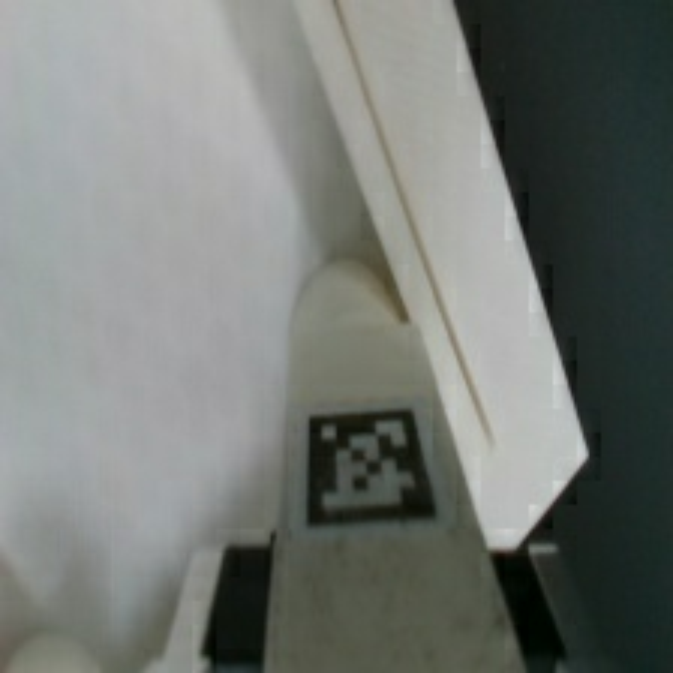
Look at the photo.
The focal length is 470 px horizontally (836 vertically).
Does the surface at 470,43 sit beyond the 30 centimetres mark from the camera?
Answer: no
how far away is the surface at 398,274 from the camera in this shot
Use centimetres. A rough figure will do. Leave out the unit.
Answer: 11
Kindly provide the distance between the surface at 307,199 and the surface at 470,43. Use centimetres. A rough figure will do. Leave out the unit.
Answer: 5
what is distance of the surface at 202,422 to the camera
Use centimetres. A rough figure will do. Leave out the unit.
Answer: 14
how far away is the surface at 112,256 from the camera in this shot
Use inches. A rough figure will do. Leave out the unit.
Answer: 5
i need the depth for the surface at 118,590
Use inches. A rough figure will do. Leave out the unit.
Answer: 6
